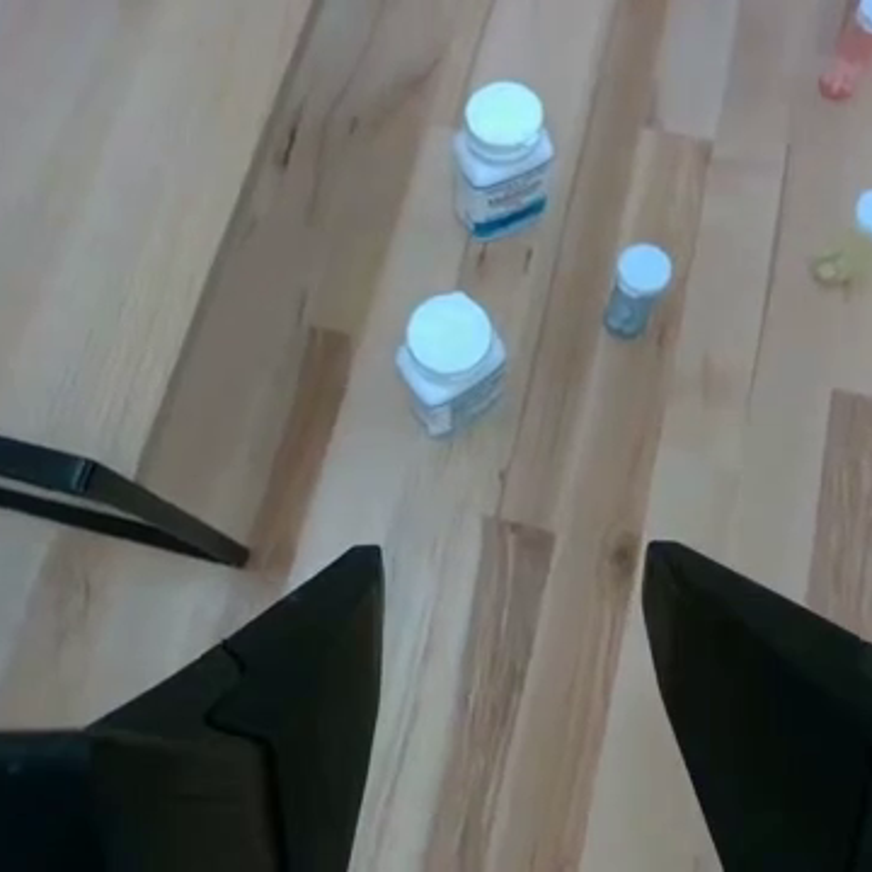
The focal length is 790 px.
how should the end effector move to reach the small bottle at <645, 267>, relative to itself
Right: 91 millimeters / up: 5 millimeters / forward: 303 millimeters.
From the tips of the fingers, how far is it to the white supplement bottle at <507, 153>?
334 millimeters.
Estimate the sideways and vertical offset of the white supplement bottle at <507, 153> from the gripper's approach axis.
Right: 22 millimeters / up: 59 millimeters.
